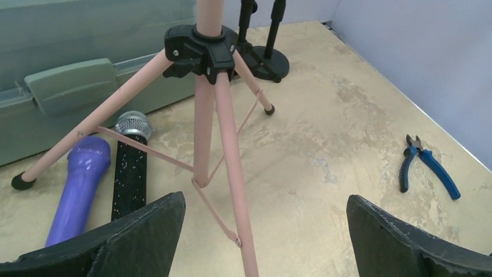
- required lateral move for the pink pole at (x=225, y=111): left
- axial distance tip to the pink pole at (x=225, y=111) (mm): 103
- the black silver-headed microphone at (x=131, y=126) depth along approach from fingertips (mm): 224
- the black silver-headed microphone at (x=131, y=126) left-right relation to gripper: left
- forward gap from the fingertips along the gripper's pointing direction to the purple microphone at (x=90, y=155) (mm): 165
